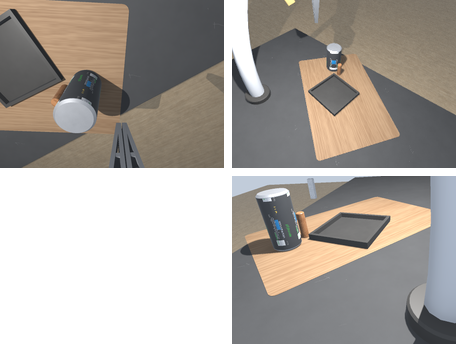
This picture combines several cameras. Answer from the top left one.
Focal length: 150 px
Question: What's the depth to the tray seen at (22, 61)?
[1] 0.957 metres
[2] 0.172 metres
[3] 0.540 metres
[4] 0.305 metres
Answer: [4]

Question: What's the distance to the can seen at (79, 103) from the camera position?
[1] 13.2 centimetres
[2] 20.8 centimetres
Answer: [2]

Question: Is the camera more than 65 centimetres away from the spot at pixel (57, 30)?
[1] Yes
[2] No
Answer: [2]

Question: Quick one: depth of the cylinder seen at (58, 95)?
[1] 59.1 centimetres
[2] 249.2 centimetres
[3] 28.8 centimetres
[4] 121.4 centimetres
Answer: [3]

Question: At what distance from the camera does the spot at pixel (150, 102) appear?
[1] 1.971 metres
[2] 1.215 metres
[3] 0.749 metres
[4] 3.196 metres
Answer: [2]

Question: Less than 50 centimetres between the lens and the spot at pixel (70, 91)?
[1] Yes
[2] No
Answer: [1]

